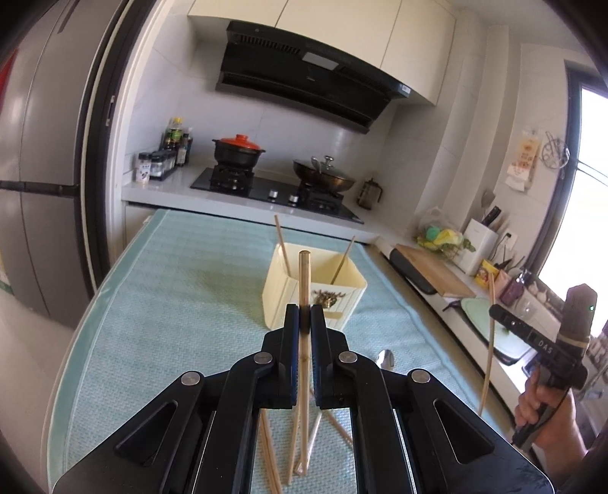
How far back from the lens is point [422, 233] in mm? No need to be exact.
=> Approximately 1027 millimetres
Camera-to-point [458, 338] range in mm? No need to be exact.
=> Approximately 552 millimetres
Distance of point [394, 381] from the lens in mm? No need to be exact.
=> Approximately 65 millimetres
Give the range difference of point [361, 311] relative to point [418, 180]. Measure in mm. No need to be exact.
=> Approximately -500 millimetres
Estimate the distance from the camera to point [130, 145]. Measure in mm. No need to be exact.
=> Approximately 589 millimetres
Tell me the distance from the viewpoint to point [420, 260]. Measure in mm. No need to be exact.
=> Approximately 782 millimetres
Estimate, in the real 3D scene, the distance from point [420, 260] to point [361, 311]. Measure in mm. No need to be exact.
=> Approximately 394 millimetres
